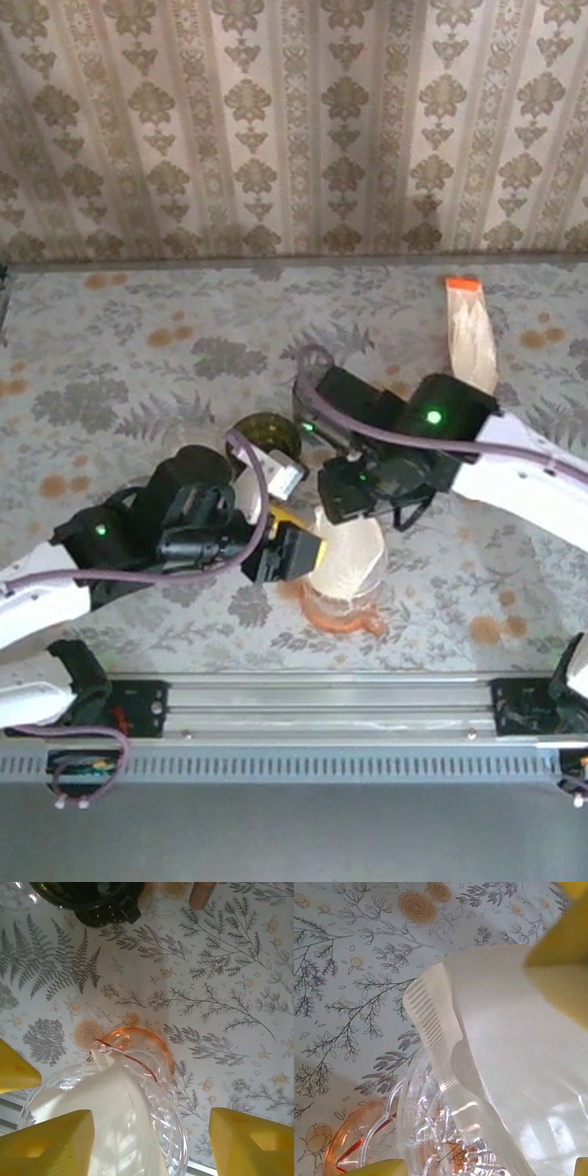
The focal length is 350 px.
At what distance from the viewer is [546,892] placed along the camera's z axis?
1.563ft

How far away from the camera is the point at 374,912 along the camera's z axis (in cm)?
33.9

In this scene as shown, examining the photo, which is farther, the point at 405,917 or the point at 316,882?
the point at 405,917

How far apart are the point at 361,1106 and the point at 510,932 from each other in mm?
265

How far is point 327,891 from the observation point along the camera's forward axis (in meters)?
0.327

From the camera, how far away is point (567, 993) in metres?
0.057

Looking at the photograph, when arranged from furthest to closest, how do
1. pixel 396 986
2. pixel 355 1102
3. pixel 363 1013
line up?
pixel 396 986
pixel 363 1013
pixel 355 1102

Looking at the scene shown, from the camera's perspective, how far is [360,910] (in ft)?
1.095

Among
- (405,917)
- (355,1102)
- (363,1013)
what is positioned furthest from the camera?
(405,917)

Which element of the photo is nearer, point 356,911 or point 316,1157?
point 316,1157

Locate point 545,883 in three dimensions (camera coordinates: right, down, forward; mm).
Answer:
(147, -203, 484)

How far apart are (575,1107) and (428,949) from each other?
9.56 inches

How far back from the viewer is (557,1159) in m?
0.147

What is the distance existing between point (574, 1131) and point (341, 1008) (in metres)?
0.206

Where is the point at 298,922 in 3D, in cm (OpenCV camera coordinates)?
(-11.4, -8.6, 30.3)

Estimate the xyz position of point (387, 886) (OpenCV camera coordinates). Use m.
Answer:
(-0.051, -0.138, 0.358)

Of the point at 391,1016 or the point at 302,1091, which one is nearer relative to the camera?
the point at 302,1091

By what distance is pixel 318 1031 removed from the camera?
273 millimetres

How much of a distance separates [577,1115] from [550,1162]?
0.080 feet

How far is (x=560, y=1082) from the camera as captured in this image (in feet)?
0.461

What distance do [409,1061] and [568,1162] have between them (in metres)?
0.171

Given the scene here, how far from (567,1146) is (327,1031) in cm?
19.7

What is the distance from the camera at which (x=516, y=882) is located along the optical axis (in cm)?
45.5
